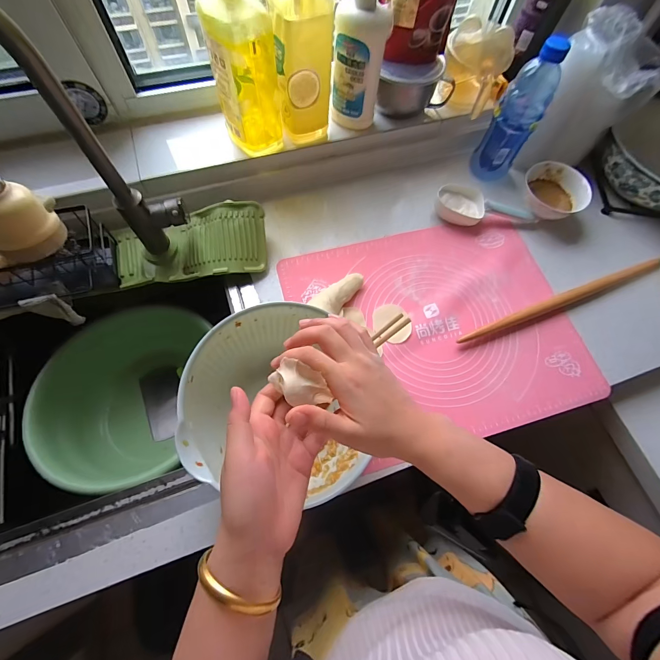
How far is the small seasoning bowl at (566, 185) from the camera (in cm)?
67.8
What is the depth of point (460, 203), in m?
0.64
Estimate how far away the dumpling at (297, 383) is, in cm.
29.2
